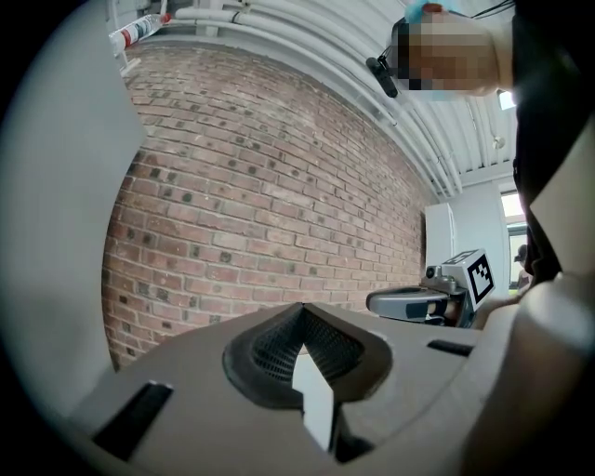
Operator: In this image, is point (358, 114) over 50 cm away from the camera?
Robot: yes
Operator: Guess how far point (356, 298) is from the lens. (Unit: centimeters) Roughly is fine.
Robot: I'd say 73 cm.
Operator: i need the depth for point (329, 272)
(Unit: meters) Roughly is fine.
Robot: About 0.65 m.
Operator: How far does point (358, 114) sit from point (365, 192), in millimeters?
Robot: I get 782 mm.
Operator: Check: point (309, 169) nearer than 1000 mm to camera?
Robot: yes
